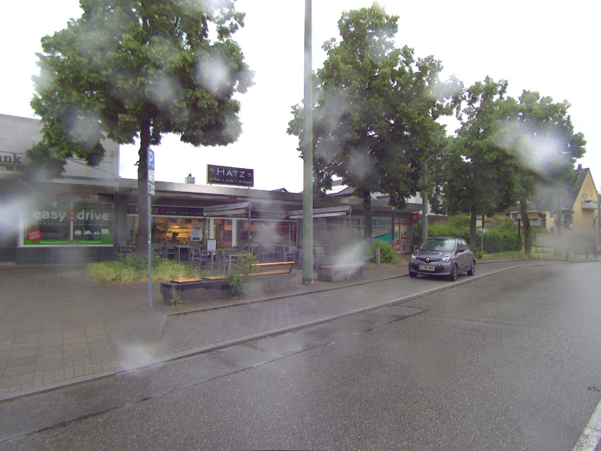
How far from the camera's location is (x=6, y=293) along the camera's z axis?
863 centimetres

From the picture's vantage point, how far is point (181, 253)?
19.9m

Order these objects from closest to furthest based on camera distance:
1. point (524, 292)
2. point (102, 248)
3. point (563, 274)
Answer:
1. point (563, 274)
2. point (524, 292)
3. point (102, 248)

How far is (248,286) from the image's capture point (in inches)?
361

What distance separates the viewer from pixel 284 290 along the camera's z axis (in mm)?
10098

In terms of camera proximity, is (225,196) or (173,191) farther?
(225,196)

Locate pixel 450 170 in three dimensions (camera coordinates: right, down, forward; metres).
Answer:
(9.65, -3.40, 24.29)

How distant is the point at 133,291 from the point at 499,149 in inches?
872

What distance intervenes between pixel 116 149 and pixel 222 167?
5.34m

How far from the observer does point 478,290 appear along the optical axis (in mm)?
10778

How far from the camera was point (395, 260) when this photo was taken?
20.3 m

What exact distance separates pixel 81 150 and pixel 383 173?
13.9 meters

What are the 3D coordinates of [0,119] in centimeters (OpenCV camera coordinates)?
(-1281, -434, 1529)

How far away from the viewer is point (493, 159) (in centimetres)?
2345

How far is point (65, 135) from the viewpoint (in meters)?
10.9

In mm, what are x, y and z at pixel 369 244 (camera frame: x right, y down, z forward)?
(3619, 971, 19614)

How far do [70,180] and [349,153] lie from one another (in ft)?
41.9

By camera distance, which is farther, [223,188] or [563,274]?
[223,188]

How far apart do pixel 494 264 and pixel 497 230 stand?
1901 centimetres

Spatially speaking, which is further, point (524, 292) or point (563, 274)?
point (524, 292)

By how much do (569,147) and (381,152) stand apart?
17.7 meters

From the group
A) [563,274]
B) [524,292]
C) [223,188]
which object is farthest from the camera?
[223,188]

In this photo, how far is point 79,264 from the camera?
618 inches
